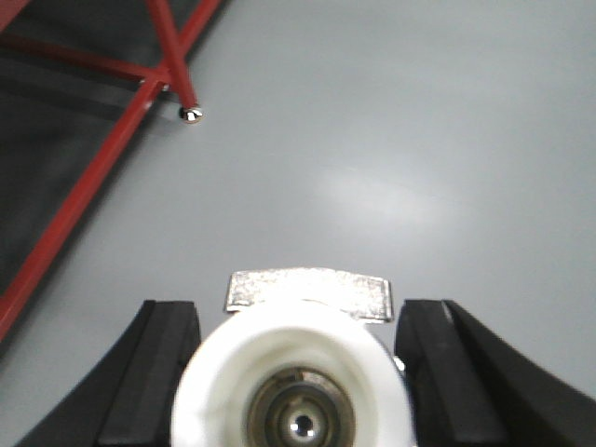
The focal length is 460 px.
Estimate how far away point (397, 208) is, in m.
1.345
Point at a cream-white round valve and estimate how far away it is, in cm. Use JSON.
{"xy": [336, 390], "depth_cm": 12.0}
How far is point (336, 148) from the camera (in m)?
1.448
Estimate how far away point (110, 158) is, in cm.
126.9
